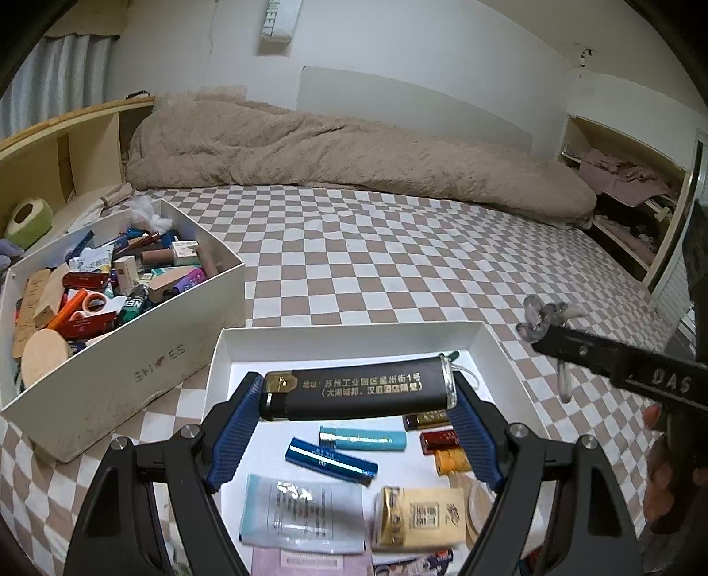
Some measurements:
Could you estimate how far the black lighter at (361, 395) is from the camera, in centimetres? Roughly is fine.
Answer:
About 10 cm.
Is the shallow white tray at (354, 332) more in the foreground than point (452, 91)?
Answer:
Yes.
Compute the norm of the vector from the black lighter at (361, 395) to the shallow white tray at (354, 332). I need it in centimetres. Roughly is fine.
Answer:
About 19 cm.
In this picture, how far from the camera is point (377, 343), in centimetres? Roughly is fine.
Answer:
About 31 cm.
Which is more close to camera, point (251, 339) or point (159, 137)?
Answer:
Point (251, 339).
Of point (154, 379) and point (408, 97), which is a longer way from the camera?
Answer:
Point (408, 97).
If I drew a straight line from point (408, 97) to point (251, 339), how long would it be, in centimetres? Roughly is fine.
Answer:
About 109 cm.
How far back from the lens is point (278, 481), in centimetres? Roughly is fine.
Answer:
About 18 cm.
